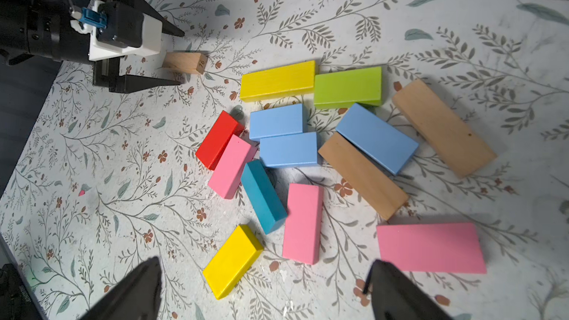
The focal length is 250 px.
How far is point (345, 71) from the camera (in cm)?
25.0
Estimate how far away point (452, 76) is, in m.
0.204
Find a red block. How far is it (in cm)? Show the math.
Location: (225, 127)
Edges: (201, 162), (234, 118)
Span in pixels = √((234 − 201)² + (162 − 118)²) = 55 px
Real span ≈ 6.1 cm
Depth = focal length × real span / span in pixels = 250 × 6.1 / 55 = 27.7 cm
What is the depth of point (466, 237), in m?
0.163
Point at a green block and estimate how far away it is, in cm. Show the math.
Location: (341, 89)
Edges: (314, 91), (381, 85)
Span in pixels = √((381 − 314)² + (91 − 85)²) = 67 px
Real span ≈ 6.0 cm
Depth = focal length × real span / span in pixels = 250 × 6.0 / 67 = 22.4 cm
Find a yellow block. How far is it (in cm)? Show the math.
Location: (235, 256)
Edges: (210, 288), (253, 234)
Span in pixels = √((253 − 210)² + (288 − 234)²) = 69 px
Real span ≈ 6.4 cm
Depth = focal length × real span / span in pixels = 250 × 6.4 / 69 = 23.2 cm
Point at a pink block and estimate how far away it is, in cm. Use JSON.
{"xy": [422, 247], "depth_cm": 17.2}
